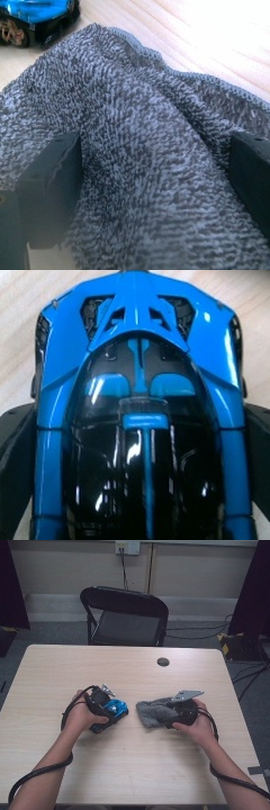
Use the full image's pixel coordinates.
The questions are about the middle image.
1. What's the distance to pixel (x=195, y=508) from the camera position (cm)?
7.2 cm
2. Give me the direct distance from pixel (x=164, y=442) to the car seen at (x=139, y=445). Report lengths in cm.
0.6 cm
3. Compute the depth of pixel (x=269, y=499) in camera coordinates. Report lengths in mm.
77 mm
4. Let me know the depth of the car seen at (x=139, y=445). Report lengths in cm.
7.1 cm
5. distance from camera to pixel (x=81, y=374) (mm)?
80 mm
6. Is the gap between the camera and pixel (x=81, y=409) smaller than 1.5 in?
no
